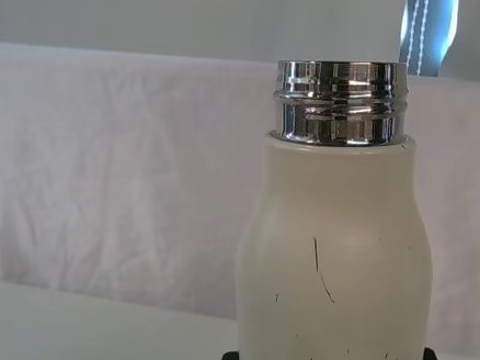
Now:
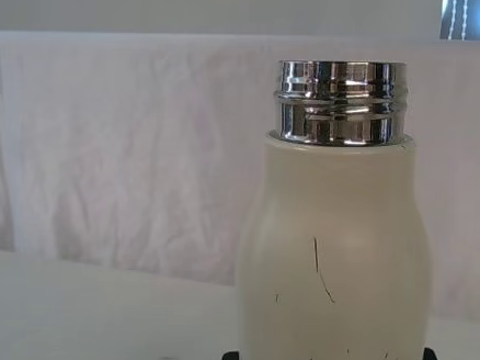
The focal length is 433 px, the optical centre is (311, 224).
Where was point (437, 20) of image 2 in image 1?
[396, 46]
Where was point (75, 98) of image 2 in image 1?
[22, 113]
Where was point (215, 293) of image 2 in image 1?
[167, 320]
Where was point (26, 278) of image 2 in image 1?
out of view
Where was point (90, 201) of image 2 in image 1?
[38, 219]
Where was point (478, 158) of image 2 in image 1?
[429, 190]
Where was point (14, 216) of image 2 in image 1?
out of view
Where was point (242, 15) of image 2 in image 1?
[203, 30]
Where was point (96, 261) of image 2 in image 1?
[44, 281]
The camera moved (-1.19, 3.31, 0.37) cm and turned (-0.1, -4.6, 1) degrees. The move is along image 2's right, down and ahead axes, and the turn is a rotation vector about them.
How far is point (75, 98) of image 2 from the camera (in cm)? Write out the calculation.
Same point in image 1: (22, 113)
Lens distortion: small
With the camera's turn undone = (22, 113) rotated by (0.1, 4.6, -1) degrees = (68, 122)
Disparity in y = 122 - 98 = 24 px
Pixels from centre = 122 - 224 = -102 px
Depth = (focal length * move down - pixels from centre * move ahead) / disparity = (433 * 3.31 - (-102) * 0.37) / 24 = (1433.23 - (-37.74)) / 24 = 1470.97 / 24 = 61.3 cm
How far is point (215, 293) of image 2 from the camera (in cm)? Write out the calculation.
Same point in image 1: (167, 320)
Lens distortion: small
With the camera's turn undone = (167, 320) rotated by (0.1, 4.6, -1) degrees = (206, 319)
Disparity in y = 319 - 293 = 26 px
Pixels from centre = 319 - 224 = 95 px
Depth = (focal length * move down - pixels from centre * move ahead) / disparity = (433 * 3.31 - 95 * 0.37) / 26 = (1433.23 - 35.15) / 26 = 1398.08 / 26 = 53.8 cm
